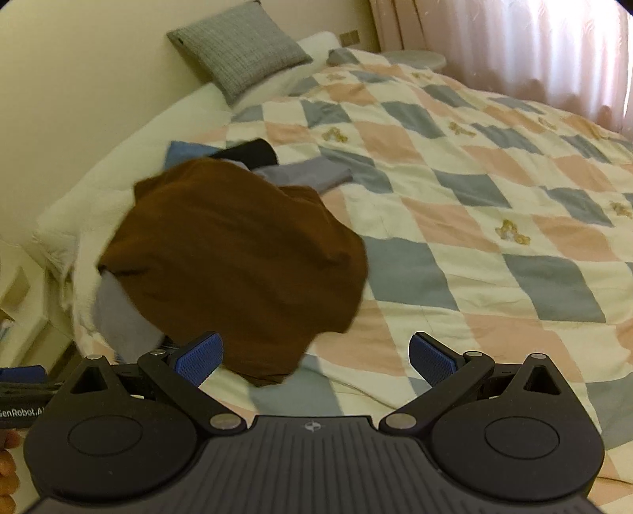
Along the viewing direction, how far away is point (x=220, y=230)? 0.409 meters
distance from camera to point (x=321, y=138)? 0.701 meters
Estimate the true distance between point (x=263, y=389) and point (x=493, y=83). 1.749 meters
